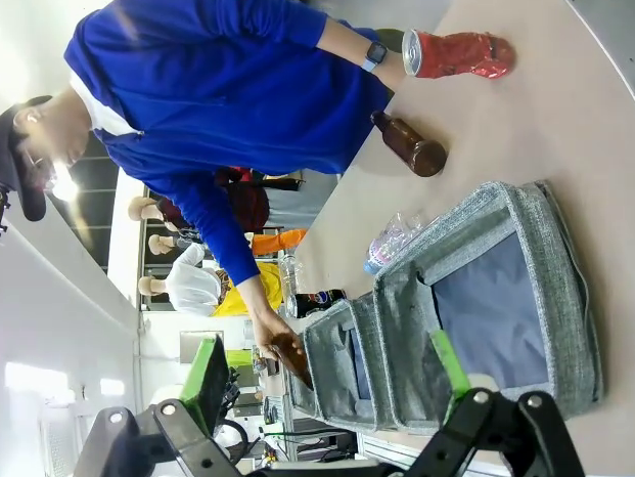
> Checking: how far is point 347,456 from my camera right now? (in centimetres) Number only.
218.5
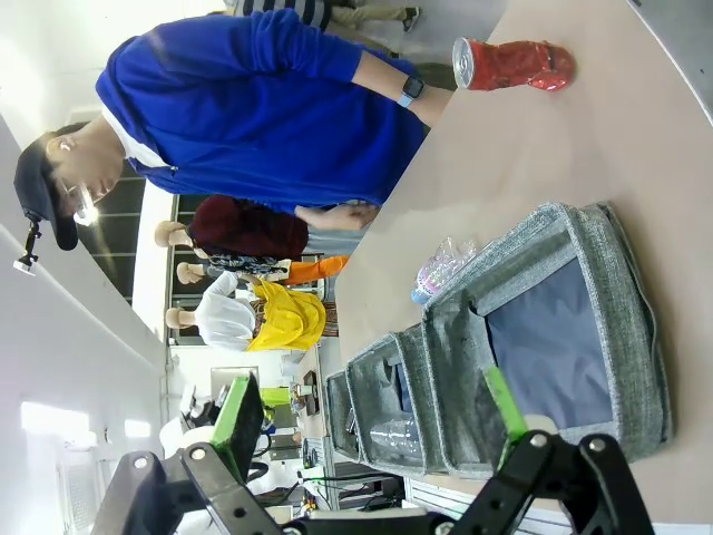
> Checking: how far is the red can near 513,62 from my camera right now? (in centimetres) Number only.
32.3
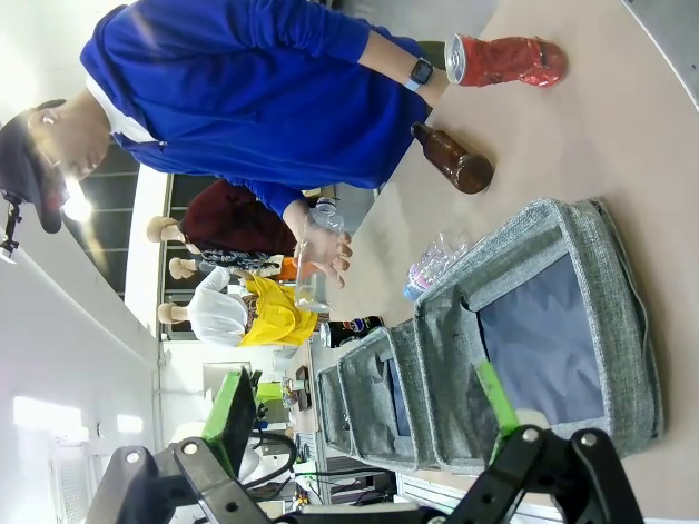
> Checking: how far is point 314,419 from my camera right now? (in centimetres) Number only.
225.5
